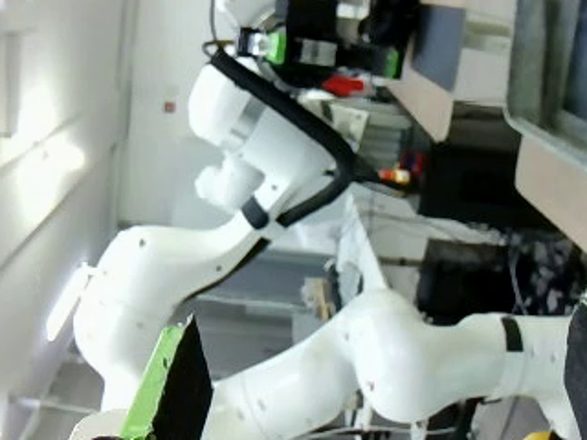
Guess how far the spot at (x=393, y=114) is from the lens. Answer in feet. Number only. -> 7.8
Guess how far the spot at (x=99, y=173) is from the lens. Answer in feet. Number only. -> 16.2
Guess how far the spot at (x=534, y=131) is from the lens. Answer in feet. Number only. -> 2.6
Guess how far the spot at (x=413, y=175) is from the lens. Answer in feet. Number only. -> 6.6
